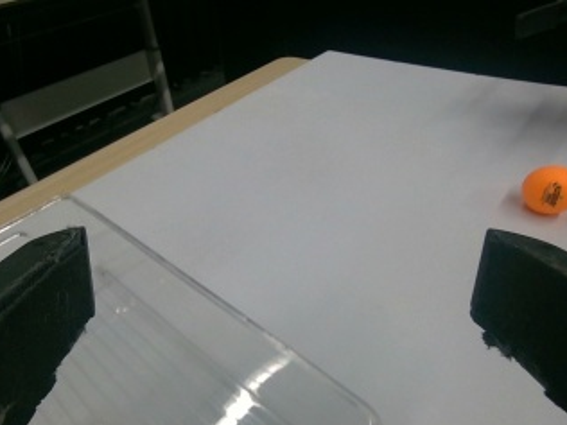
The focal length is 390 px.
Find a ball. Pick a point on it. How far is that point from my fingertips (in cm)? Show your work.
Where the fingertips would meet: at (282, 237), depth: about 11.2 cm
Ball: at (551, 189), depth: about 30.6 cm
Ahead = object depth - fingertip depth = 30.6 - 11.2 = 19.4 cm
Right of the fingertips: about 23.2 cm
Down from the fingertips: about -2.7 cm
Distance = sqrt(ahead^2 + right^2 + down^2) = sqrt(19.4^2 + 23.2^2 + (-2.7)^2) = 30.4 cm
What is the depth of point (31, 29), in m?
1.620
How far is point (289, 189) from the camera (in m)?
0.391
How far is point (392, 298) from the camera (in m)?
0.275
